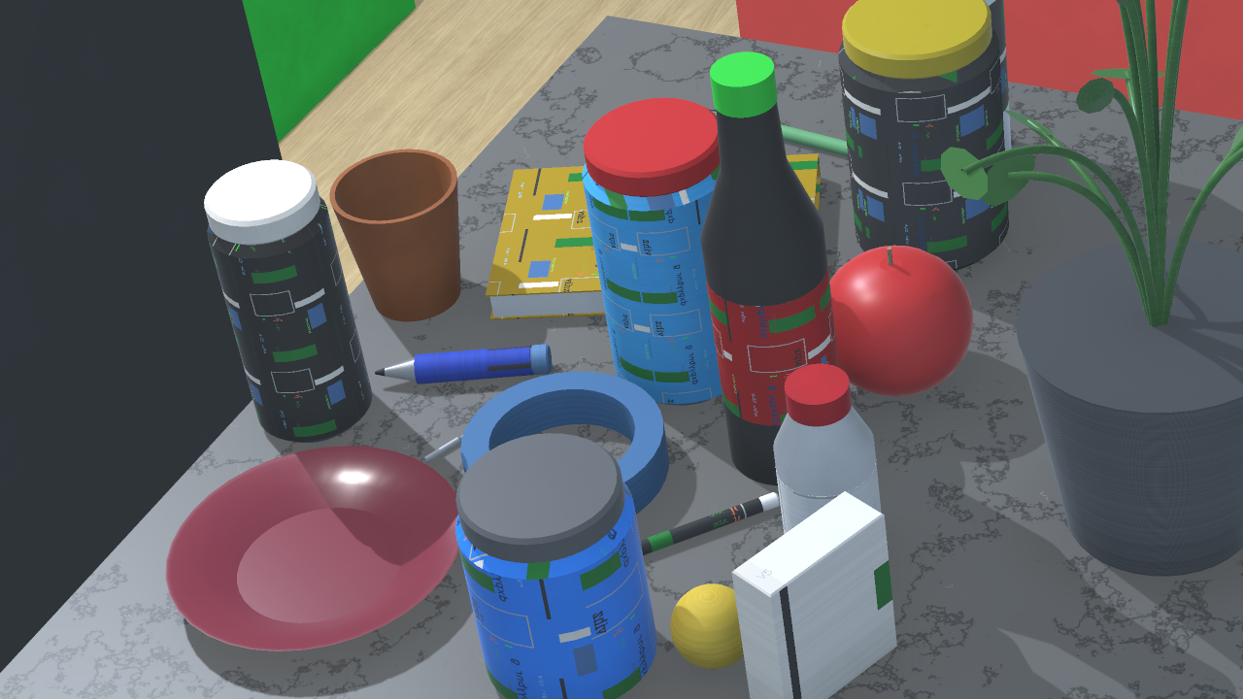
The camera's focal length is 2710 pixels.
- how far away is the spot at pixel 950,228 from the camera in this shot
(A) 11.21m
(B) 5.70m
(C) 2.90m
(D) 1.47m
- (D)
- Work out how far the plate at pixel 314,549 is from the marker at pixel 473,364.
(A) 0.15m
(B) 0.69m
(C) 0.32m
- (A)
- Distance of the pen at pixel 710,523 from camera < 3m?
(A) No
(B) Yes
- (B)
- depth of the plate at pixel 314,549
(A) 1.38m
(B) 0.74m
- (A)
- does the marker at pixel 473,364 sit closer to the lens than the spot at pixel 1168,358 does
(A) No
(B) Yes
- (A)
